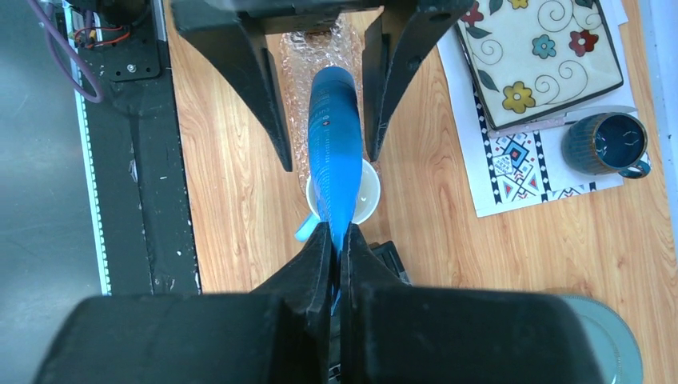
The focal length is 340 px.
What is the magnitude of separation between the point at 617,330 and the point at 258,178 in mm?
560

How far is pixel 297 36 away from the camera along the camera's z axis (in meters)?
0.44

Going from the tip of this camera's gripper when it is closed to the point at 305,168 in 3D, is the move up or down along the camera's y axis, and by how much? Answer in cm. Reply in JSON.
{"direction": "up", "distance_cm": 4.8}

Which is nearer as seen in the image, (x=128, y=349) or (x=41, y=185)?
(x=128, y=349)

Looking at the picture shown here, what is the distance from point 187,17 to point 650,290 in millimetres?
693

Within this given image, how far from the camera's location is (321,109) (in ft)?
0.59

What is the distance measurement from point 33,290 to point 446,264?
0.57 meters

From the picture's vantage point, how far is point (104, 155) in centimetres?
46.5

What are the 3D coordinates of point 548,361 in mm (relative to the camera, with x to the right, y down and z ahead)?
(19, 15, 30)

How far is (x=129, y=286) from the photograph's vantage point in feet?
1.52

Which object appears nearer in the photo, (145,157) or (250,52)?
(250,52)

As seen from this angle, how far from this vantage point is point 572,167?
499mm

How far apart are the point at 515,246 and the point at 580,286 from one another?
0.12m

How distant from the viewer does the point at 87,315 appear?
3.4cm

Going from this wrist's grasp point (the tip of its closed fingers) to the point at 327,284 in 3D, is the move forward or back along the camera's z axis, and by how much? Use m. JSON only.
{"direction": "back", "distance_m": 0.067}

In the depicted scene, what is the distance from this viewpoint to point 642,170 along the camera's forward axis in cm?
45.7

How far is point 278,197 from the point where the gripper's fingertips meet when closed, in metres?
0.34

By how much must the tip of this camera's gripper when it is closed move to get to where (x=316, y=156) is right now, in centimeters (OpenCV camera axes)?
(-0.3, -3.3, 0.5)

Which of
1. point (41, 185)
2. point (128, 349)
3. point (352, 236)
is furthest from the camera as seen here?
point (41, 185)

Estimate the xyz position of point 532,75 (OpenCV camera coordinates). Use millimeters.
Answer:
(286, -166, 494)

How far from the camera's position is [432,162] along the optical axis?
1.631 feet

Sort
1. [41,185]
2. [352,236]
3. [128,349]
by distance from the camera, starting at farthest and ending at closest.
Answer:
[41,185] → [352,236] → [128,349]

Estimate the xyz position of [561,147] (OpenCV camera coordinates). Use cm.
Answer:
(33.7, -6.3, 50.7)

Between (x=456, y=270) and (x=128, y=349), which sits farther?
(x=456, y=270)

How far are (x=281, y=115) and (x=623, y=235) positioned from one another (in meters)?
0.58

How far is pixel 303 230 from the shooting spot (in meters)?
0.39

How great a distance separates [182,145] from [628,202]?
2.170 ft
